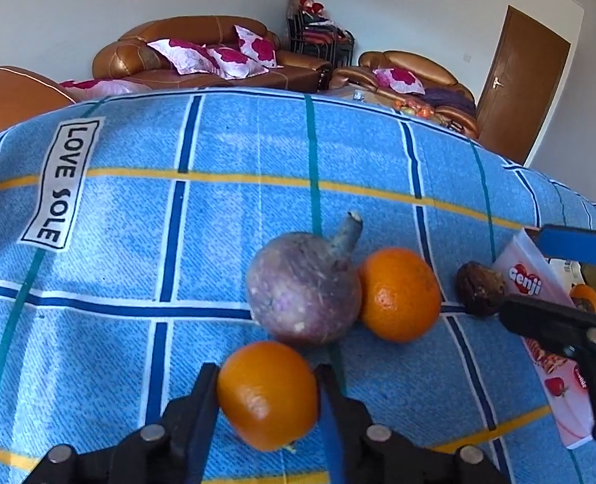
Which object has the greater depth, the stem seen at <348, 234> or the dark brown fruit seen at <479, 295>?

The dark brown fruit

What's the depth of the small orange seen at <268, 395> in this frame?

88mm

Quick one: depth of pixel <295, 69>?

2639mm

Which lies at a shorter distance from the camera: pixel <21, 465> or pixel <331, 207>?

Pixel <21, 465>

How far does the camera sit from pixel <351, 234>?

121mm

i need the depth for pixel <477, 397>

129mm

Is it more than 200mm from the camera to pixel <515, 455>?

No

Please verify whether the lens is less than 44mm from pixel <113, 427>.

No

